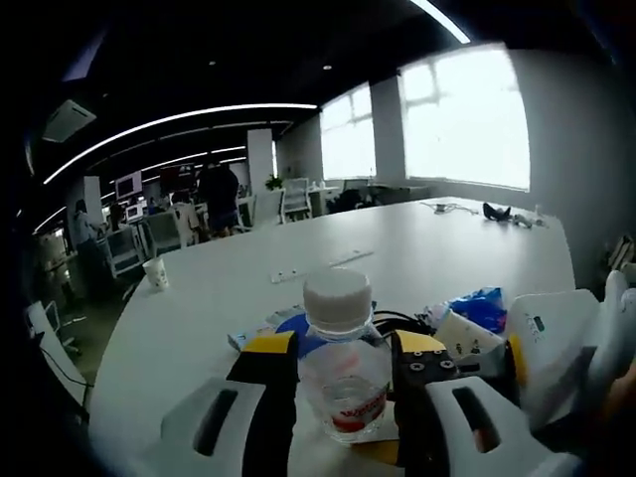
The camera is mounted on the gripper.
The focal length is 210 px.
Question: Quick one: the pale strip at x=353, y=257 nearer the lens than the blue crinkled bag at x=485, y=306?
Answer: No.

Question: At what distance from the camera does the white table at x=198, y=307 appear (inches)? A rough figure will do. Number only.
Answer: 14

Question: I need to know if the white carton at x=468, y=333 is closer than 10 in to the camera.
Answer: Yes.

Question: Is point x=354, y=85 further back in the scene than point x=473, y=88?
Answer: Yes.

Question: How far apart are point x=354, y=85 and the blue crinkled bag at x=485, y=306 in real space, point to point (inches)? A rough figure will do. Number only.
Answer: 161

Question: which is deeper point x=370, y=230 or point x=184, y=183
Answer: point x=184, y=183

